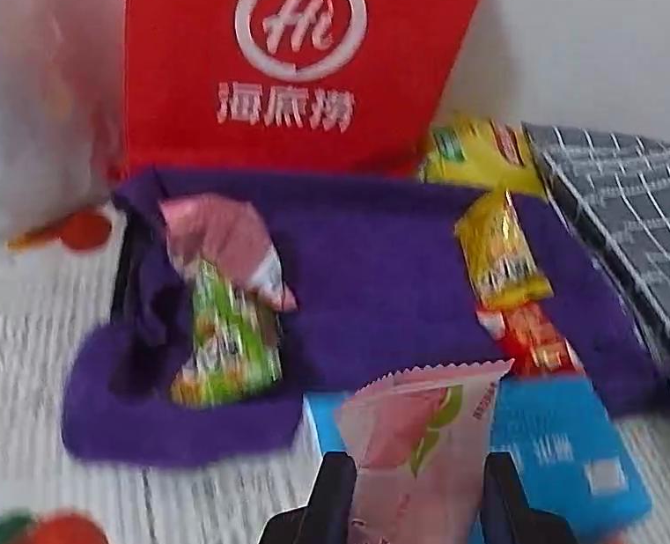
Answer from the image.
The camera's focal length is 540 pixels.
What's the depth to pixel (63, 444)? Answer: 9.6 in
Judging from the image, how far is pixel (530, 481) from the pink snack packet located at (417, 512)? Answer: 5.1 in
the pink snack packet located at (417, 512) or pixel (279, 145) nearer to camera Answer: the pink snack packet located at (417, 512)
Please tell me the depth of pixel (135, 502) as seen from the camera. Answer: 9.1 in
